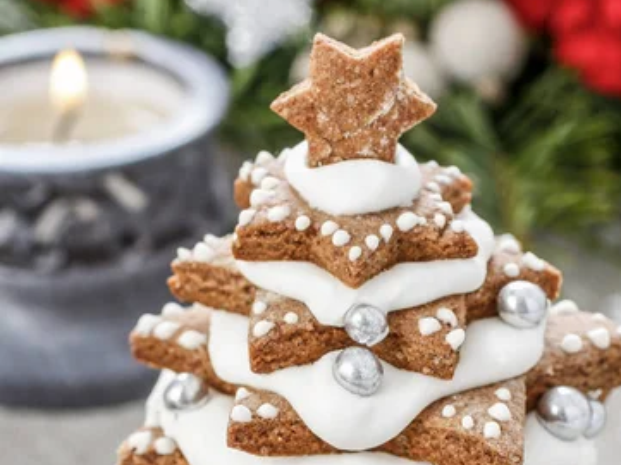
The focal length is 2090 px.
1. How far back from the lens is the gingerbread star topper?
About 0.420 meters
2. is the candle flame behind the surface at (413, 107) depth-wise
Reply YES or NO.
YES
3. what is distance of the surface at (257, 37) to the camera
About 0.667 meters
4. what is distance of the surface at (520, 99) to the camera
About 0.682 meters
5. What's the 3D distance the gingerbread star topper at (355, 102) to the candle flame at (67, 81)?
About 0.191 meters
6. distance from camera to the surface at (444, 383)?
About 0.431 meters
